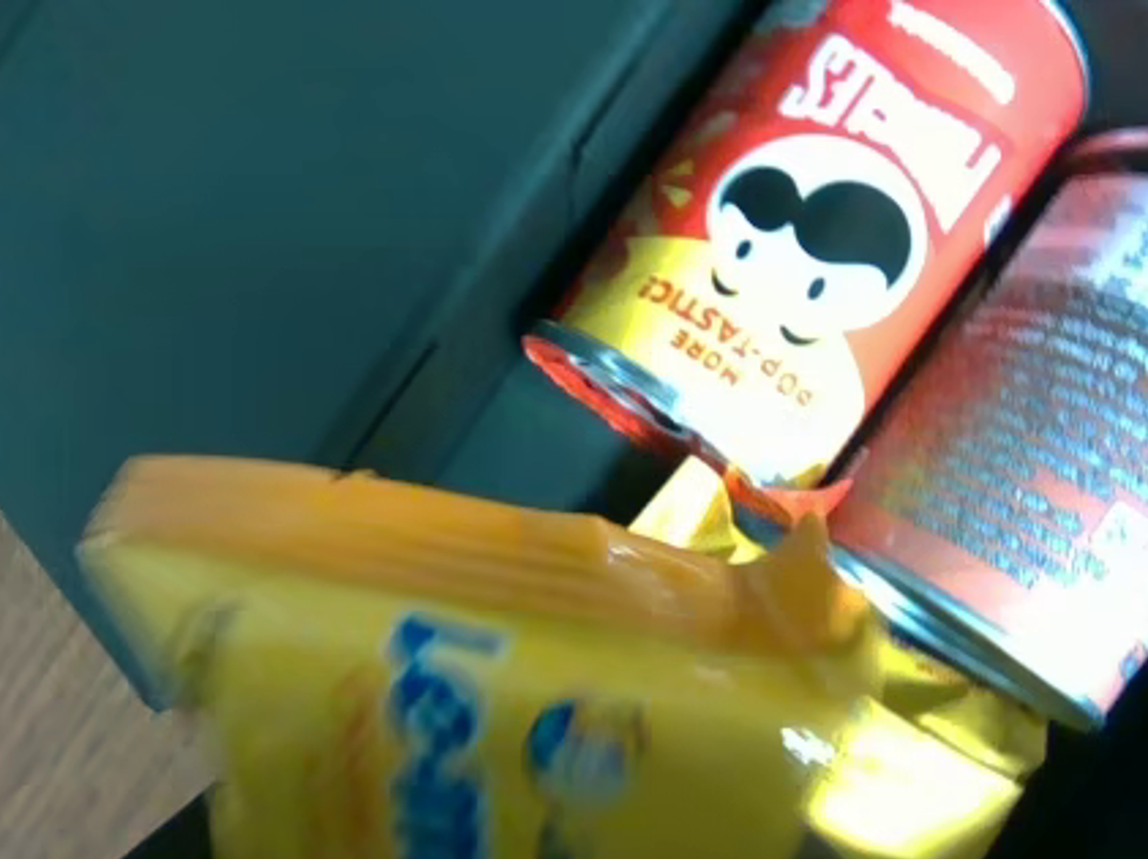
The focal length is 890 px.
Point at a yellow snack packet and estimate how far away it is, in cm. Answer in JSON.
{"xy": [522, 699], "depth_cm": 6.2}
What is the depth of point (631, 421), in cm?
21.5
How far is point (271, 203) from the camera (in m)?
0.179
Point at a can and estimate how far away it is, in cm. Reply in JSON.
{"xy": [887, 118], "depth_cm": 15.9}
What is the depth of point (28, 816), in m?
0.239
